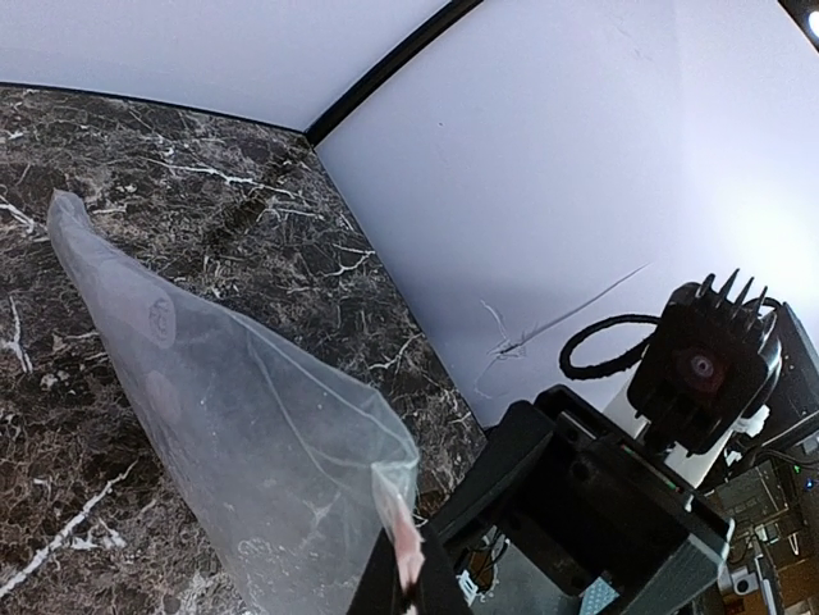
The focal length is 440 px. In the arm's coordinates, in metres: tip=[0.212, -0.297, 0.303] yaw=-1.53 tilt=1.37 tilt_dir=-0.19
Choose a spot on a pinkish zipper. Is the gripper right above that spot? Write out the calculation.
Pinkish zipper: pixel (407, 545)
Spot straight below the gripper: (108, 590)
Gap right in the image: about -0.012 m (measured in the arm's xy plane; from this camera angle, the point appears right of the landing spot)
Gap up in the image: about -0.007 m (measured in the arm's xy plane; from this camera angle, the point appears above the landing spot)
Image right, in the arm's axes = (cos(yaw), sin(yaw)) = (cos(-1.53), sin(-1.53)) = (0.041, -0.999)
Image up, in the arm's axes = (-sin(yaw), cos(yaw)) = (0.999, 0.041)
Move = gap right * image right + gap up * image up = -0.012 * (0.041, -0.999) + (-0.007) * (0.999, 0.041) = (-0.007, 0.012) m
Target = tip + move = (0.212, -0.297) + (-0.007, 0.012) = (0.205, -0.285) m
Distance to move = sqrt((-0.007)^2 + 0.012^2) = 0.014 m
Lined up (within 0.02 m)? 0.014 < 0.02, so yes
